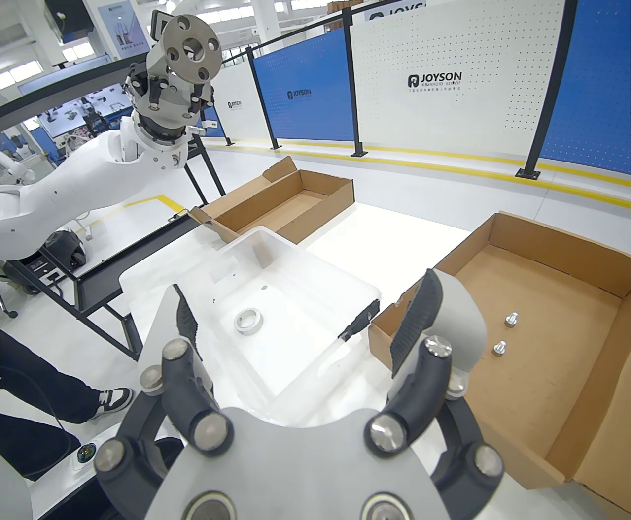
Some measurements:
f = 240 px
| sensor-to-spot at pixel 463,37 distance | 1.3 m |
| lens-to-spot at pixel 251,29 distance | 3.7 m |
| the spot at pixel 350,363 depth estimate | 0.3 m |
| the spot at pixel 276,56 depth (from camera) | 2.5 m |
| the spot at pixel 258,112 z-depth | 3.3 m |
